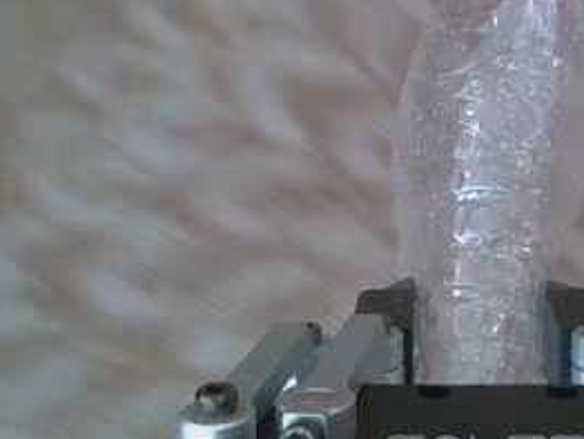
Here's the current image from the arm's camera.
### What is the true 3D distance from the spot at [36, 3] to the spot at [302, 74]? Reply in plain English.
Roughly 175 millimetres.

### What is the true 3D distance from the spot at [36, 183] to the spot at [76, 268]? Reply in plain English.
Roughly 54 millimetres.

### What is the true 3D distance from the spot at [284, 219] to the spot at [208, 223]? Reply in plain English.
Roughly 32 millimetres.

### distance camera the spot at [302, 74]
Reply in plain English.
352 millimetres, roughly.

